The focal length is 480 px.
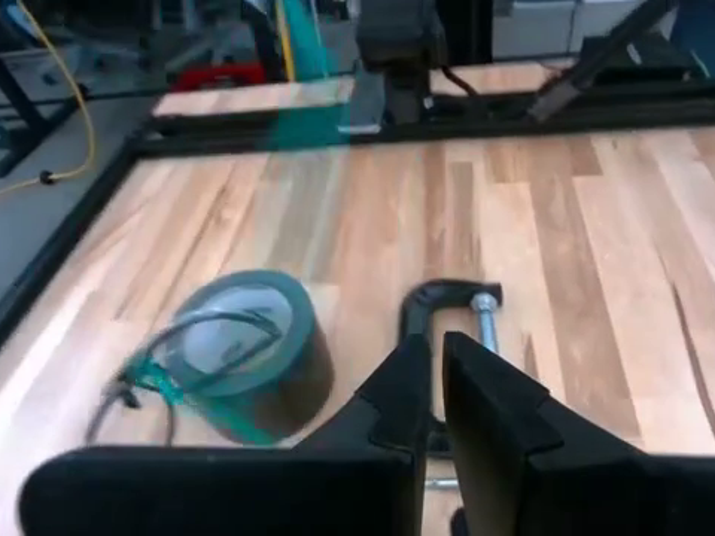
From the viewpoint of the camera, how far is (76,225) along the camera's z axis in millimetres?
559

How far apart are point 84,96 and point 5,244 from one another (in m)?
1.361

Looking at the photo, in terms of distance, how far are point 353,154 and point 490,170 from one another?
0.543 feet

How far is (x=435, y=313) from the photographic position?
401 mm

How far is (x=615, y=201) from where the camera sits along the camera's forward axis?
1.497 feet

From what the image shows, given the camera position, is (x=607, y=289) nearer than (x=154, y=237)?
Yes

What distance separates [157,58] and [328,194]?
311.0 centimetres

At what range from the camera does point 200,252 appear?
1.661ft

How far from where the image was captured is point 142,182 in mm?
619

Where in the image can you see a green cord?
[188,401]

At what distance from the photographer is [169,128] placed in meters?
0.669

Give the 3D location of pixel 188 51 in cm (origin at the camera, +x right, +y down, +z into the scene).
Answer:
(-98.0, -125.9, 284.2)

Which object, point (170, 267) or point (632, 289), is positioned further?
point (170, 267)

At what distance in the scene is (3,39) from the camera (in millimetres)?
3236

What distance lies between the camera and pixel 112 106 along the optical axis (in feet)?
9.225

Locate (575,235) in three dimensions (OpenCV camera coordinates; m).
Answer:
(0.201, -0.030, 0.435)

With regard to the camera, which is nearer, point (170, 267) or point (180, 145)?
point (170, 267)

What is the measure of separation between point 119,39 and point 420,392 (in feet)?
12.114
